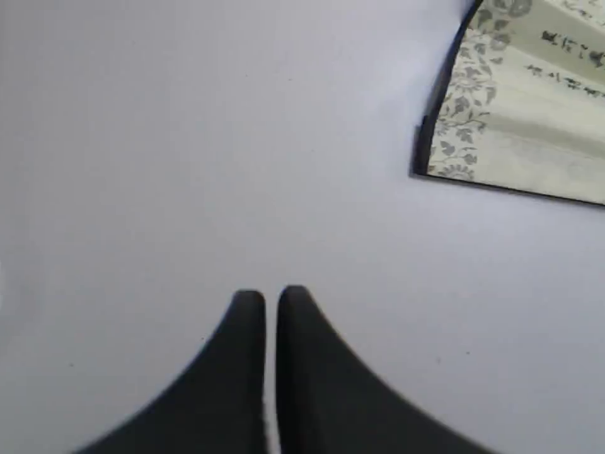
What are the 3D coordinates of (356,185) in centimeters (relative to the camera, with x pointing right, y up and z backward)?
(2.8, 2.2, -30.3)

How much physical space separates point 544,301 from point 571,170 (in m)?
0.069

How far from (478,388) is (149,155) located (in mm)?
204

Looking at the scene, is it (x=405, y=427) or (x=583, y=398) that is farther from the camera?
(x=583, y=398)

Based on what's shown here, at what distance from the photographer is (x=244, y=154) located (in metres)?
0.302

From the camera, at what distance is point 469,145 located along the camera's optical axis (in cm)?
30.2

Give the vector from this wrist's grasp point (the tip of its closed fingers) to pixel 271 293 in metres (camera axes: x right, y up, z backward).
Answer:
(-0.008, -0.012, -0.169)

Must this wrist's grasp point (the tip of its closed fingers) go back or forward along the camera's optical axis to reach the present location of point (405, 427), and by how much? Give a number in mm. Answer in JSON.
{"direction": "back", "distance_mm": 53}

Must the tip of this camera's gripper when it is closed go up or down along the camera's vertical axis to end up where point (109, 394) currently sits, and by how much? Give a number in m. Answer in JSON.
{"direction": "down", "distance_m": 0.060}

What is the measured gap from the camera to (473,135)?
0.992 feet

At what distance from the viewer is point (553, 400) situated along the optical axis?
0.958ft

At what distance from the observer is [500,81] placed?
30.8cm

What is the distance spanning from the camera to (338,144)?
12.03 inches

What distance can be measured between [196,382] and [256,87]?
248 millimetres

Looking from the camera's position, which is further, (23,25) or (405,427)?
(23,25)

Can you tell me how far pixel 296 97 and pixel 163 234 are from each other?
0.103 m

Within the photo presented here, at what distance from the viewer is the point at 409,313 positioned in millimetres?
295

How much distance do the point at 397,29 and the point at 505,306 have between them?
15.8 centimetres

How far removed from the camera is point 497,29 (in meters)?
0.314

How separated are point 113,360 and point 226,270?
7.1 centimetres

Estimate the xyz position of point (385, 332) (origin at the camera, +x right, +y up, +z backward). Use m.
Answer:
(0.041, -0.052, -0.292)

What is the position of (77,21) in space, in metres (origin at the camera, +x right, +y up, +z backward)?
(-0.126, 0.116, -0.307)

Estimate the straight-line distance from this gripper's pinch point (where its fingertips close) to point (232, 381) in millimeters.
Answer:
43

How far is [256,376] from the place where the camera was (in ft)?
0.274

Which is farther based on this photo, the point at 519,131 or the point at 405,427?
the point at 519,131
